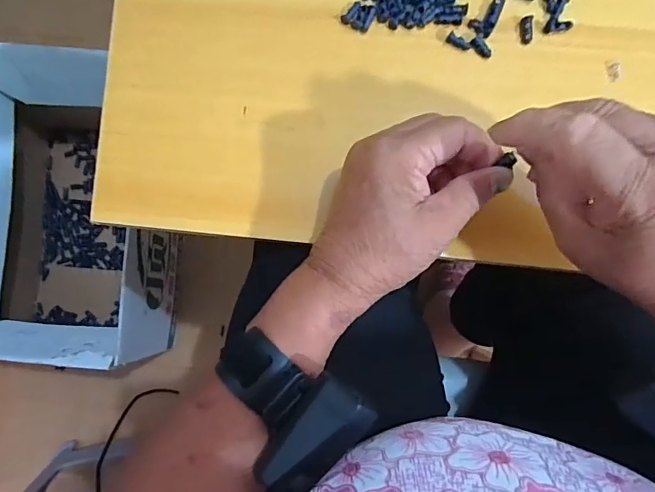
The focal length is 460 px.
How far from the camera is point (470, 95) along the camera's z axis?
347 millimetres

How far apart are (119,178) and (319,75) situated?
159mm

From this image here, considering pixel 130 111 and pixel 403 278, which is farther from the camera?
pixel 130 111

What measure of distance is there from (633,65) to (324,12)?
0.680ft

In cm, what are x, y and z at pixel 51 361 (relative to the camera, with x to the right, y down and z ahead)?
(-33.3, 13.8, 49.7)

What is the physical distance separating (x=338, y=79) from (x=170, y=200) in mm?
145

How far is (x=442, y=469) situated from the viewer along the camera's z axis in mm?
264

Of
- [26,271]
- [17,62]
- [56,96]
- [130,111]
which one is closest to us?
[130,111]

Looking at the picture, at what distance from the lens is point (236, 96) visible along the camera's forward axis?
0.335 metres

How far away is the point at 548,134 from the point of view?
23.1 cm

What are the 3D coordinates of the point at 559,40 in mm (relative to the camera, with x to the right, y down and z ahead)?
(149, -133, 353)

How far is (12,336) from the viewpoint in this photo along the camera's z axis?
0.573 meters

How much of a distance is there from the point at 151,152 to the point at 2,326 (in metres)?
0.490

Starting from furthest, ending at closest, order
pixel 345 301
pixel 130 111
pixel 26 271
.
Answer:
pixel 26 271, pixel 130 111, pixel 345 301

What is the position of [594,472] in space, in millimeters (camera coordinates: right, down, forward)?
(154, 134, 282)

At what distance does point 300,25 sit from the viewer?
0.346 meters

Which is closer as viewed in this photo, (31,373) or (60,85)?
(60,85)

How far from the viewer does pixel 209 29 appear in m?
0.340

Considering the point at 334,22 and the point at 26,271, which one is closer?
the point at 334,22

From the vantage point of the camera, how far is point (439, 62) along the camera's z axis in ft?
1.138

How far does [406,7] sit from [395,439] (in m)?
0.288

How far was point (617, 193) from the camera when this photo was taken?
22.2 centimetres

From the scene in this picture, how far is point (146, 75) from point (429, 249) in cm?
23.1
